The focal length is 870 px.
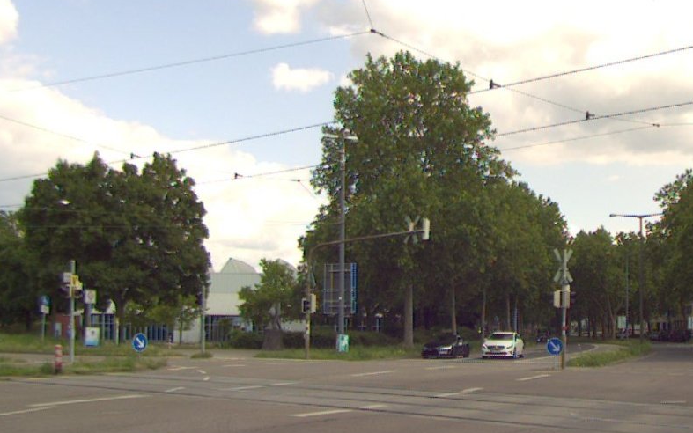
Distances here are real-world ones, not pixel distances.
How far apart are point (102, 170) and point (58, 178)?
2.86 metres

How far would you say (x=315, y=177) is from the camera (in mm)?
58667

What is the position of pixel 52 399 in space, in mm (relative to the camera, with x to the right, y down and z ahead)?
(-4959, 3003, 15103)

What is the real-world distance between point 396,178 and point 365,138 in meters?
5.19

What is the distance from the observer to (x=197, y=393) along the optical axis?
16.3 meters

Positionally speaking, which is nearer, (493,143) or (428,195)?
(428,195)

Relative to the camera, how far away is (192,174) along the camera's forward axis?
65422 millimetres

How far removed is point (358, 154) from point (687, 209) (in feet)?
74.1

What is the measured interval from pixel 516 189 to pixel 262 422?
70.0 meters

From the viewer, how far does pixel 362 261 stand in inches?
2096

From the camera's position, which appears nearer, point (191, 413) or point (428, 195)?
point (191, 413)

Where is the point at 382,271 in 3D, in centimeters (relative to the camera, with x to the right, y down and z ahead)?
(260, 377, 6142)

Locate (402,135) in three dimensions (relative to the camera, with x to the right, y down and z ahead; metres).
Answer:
(3.54, -4.78, 53.94)

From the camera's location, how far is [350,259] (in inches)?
2248

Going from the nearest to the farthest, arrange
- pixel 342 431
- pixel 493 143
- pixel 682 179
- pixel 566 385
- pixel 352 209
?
pixel 342 431 → pixel 566 385 → pixel 352 209 → pixel 493 143 → pixel 682 179

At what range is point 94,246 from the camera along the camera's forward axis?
200 feet

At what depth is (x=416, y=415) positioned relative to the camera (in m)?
12.8

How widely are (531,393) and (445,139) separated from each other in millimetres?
43589

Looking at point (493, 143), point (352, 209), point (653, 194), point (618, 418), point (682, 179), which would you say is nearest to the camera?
point (618, 418)

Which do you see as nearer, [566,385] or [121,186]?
[566,385]

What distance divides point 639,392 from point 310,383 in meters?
7.36

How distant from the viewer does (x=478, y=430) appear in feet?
35.3

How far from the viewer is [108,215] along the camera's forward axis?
56920 mm
